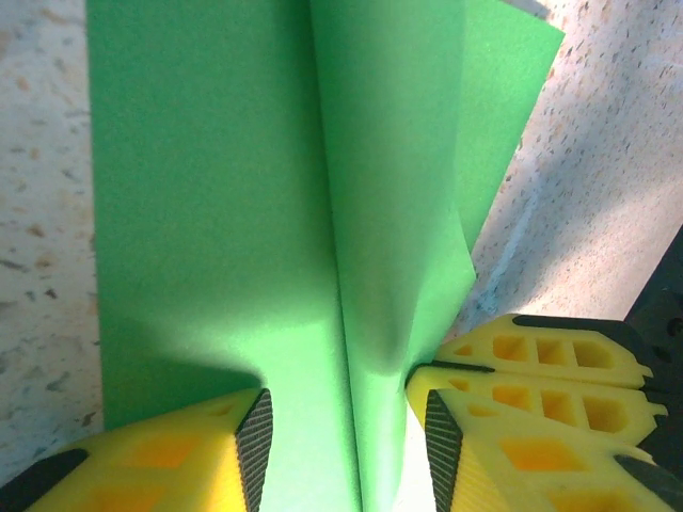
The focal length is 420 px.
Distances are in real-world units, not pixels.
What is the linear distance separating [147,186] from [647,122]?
0.227 m

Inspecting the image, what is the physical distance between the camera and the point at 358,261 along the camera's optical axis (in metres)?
0.085

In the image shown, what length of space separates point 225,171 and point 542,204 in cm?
13.0

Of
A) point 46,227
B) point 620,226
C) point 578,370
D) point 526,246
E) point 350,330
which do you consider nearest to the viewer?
point 46,227

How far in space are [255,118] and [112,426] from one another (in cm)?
5.6

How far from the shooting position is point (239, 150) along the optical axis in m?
0.061

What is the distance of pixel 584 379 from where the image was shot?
11.9 centimetres

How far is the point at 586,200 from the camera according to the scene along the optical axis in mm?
187

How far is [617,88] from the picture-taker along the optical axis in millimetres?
149

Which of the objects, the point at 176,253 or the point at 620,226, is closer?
the point at 176,253

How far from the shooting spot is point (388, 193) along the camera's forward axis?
7.5 centimetres

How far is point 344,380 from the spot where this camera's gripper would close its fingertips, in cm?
2.2

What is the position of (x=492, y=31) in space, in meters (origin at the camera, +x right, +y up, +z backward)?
(0.031, 0.045, -0.083)

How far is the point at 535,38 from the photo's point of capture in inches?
3.70

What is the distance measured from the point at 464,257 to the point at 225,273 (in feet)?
0.221

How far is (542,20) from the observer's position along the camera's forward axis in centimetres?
9.7

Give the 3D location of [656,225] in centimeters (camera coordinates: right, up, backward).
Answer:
(27.6, 2.6, -36.0)

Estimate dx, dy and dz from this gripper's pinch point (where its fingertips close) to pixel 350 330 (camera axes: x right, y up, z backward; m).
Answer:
(0.001, 0.016, -0.007)

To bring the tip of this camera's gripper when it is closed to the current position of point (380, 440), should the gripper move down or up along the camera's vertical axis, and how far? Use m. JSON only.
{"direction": "down", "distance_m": 0.023}

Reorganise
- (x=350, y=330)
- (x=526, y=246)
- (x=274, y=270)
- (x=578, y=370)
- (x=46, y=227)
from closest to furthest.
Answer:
(x=46, y=227) < (x=274, y=270) < (x=350, y=330) < (x=578, y=370) < (x=526, y=246)

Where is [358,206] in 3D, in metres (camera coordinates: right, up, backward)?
(0.003, 0.009, -0.077)

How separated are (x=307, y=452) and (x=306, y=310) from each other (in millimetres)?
55

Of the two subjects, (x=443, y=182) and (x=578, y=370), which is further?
(x=578, y=370)

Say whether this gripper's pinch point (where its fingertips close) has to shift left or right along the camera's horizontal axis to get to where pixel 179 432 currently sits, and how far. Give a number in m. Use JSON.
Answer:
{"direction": "left", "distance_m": 0.029}

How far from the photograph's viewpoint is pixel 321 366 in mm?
104

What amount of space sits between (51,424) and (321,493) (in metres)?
0.104

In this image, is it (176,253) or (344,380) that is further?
(344,380)
